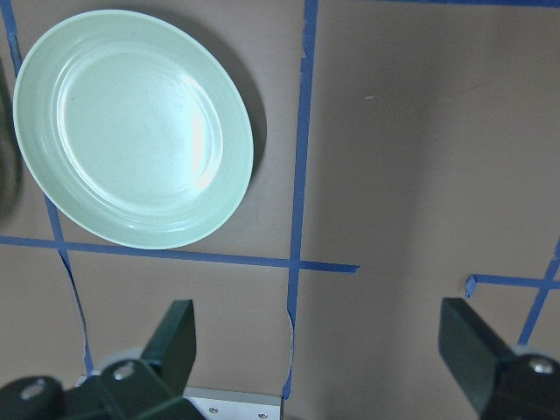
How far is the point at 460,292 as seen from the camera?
0.40 m

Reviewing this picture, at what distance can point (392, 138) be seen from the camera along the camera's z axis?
0.34 metres

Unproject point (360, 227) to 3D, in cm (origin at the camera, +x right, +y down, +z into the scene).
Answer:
(6.8, 1.8, 37.6)

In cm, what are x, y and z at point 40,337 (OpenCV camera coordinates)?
(-29.0, 15.1, 48.0)

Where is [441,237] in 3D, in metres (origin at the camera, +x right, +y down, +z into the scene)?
(0.141, 0.026, 0.373)

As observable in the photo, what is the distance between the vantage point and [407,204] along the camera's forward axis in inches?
14.23

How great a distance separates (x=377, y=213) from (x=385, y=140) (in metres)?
0.07

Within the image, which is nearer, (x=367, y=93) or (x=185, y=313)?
(x=185, y=313)

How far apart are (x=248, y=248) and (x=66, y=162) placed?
180mm

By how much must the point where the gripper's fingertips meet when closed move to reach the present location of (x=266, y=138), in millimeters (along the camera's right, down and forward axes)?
(-29, -98, 186)

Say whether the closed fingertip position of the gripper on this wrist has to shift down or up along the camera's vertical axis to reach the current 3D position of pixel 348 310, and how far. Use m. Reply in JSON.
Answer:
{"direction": "down", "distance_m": 0.066}

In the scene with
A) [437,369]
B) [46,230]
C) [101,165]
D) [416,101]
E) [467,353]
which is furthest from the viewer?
[437,369]

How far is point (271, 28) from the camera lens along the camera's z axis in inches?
12.08

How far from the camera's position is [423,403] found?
0.47m

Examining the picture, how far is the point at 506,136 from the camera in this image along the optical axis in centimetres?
32.7

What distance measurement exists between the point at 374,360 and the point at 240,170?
26.3 cm

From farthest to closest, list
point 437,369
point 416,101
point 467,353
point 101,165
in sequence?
point 437,369 > point 101,165 > point 416,101 > point 467,353

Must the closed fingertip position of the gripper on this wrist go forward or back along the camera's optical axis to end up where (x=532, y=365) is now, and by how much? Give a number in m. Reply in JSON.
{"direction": "back", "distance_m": 0.060}

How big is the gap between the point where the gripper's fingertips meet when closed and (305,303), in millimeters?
269

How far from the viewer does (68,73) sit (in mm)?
327

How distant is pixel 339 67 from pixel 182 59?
121 millimetres

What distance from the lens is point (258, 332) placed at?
0.45 m

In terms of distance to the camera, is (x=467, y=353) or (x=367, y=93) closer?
(x=467, y=353)

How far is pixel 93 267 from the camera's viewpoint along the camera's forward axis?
0.42m

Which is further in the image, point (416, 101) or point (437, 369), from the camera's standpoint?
point (437, 369)

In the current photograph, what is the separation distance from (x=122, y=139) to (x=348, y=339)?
302 mm

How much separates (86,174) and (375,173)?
25.7 centimetres
